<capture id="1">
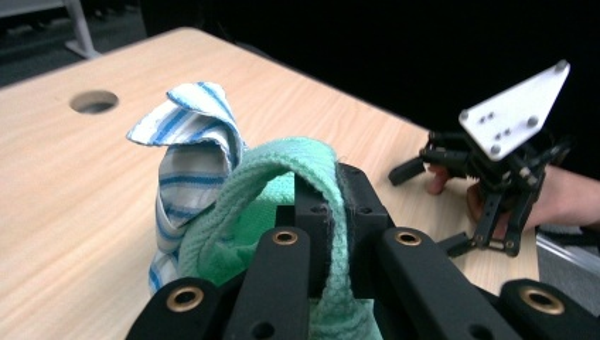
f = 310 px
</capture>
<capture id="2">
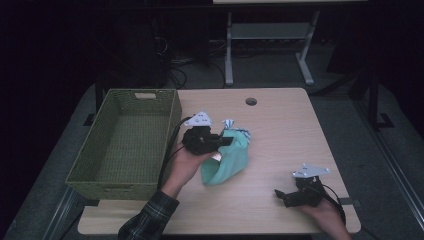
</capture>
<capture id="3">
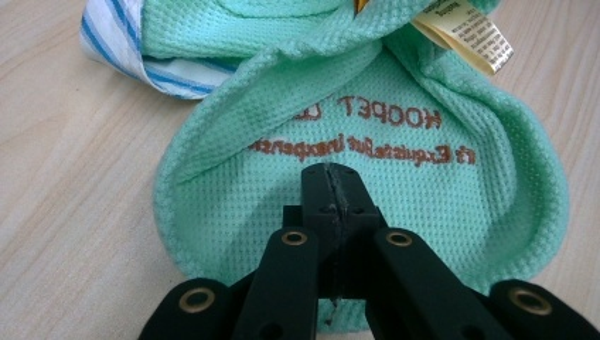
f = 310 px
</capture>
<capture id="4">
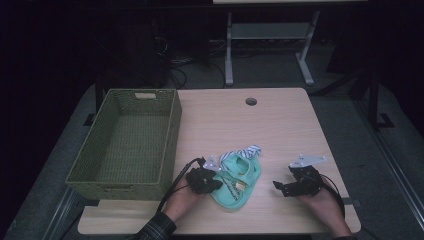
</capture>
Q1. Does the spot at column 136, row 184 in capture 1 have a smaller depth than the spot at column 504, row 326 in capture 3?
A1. no

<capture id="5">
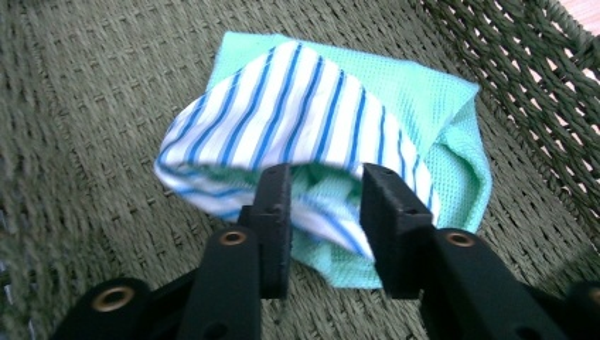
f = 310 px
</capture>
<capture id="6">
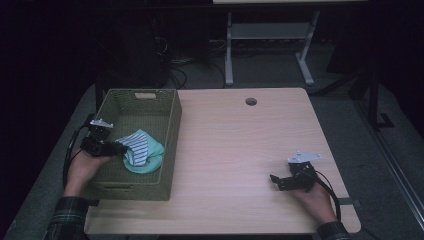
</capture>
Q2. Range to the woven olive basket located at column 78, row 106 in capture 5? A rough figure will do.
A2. 186 mm

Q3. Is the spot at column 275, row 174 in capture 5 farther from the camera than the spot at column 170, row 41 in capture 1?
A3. no

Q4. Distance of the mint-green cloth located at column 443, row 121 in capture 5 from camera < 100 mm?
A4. no

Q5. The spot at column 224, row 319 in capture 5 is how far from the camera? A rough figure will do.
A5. 49 mm

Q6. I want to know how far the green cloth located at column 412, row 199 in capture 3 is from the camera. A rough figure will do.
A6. 99 mm

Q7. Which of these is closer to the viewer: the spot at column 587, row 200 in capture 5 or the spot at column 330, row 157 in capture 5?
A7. the spot at column 330, row 157 in capture 5

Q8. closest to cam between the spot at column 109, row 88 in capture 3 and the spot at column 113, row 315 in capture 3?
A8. the spot at column 113, row 315 in capture 3

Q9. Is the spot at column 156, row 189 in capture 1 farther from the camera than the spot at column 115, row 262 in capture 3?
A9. yes

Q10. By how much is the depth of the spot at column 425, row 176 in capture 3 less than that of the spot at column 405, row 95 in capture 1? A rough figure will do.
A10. 1105 mm

